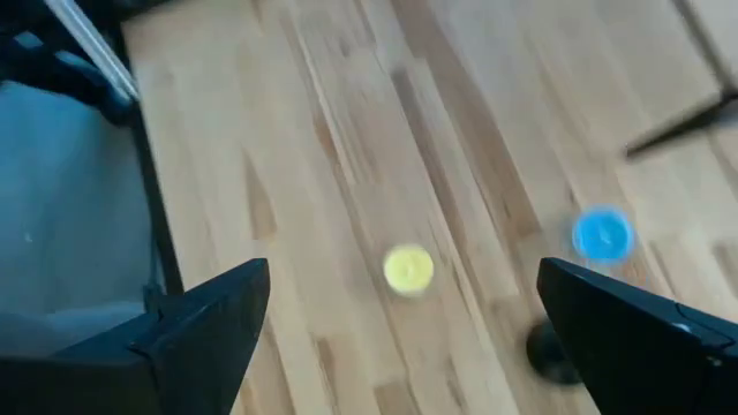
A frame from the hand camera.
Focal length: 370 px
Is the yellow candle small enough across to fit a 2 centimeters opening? no
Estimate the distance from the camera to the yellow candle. 36.4 centimeters
